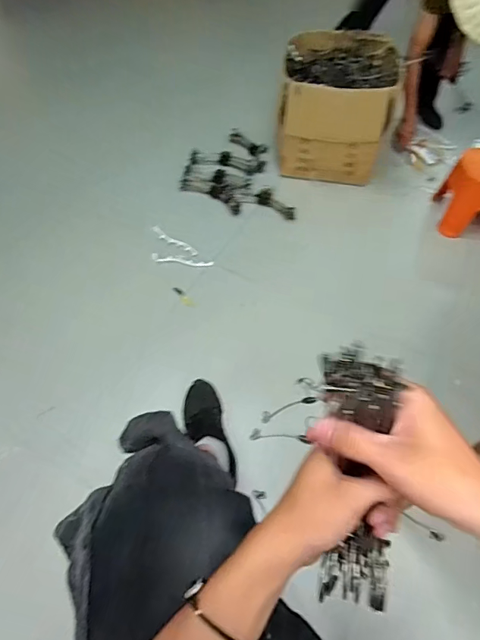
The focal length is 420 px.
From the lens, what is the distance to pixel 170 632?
0.988ft

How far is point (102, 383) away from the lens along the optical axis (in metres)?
1.303

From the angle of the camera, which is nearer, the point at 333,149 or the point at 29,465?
the point at 29,465

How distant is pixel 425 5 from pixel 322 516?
1.801 m

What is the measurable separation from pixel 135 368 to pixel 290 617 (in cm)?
101.4

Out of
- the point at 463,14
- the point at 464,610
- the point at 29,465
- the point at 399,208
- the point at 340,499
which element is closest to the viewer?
the point at 340,499

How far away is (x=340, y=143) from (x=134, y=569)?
153.4 cm

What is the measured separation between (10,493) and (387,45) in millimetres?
1940

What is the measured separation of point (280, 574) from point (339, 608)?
2.398 ft

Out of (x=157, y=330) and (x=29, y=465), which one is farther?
(x=157, y=330)

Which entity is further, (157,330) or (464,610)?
(157,330)

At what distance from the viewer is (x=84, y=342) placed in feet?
4.192

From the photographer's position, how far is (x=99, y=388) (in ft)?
4.256

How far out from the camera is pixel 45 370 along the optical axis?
1.159 m

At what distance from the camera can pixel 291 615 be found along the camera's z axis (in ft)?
1.418

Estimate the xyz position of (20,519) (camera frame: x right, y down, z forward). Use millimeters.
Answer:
(-585, 533, 1128)

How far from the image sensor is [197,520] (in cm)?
36.3

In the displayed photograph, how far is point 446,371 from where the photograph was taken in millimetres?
1584

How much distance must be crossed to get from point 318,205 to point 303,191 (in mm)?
83

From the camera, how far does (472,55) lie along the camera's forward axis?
1.829m

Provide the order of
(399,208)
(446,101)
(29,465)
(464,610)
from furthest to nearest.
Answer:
(446,101) → (399,208) → (29,465) → (464,610)

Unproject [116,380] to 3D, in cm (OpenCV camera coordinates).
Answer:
(-39.2, 19.0, 133.7)

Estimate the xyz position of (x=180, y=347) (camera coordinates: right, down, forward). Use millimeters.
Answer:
(-197, 91, 1404)
